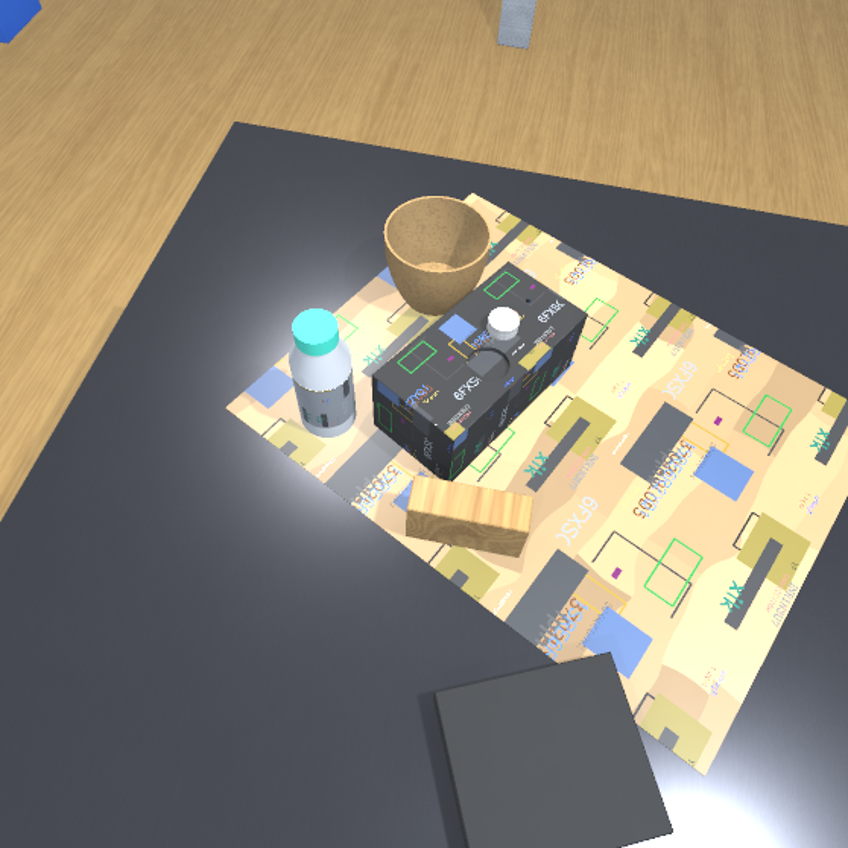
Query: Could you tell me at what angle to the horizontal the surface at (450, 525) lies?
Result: 89°
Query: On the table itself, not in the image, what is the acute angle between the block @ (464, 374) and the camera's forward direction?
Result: 39°
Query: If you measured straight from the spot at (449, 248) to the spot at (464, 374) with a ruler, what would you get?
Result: 18 cm
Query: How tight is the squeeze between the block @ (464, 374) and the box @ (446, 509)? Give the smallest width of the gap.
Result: 2 cm
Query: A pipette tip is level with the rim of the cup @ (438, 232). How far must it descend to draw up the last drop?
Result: 6 cm
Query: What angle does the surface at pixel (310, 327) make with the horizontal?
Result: 0°
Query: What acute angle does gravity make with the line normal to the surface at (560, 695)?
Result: 0°
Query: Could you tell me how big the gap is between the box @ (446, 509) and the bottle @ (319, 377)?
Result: 8 cm
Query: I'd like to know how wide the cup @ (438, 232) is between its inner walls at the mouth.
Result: 8 cm
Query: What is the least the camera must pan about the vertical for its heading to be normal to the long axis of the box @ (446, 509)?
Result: 11°
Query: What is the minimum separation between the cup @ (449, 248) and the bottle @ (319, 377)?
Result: 9 cm
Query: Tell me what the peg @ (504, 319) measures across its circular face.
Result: 2 cm
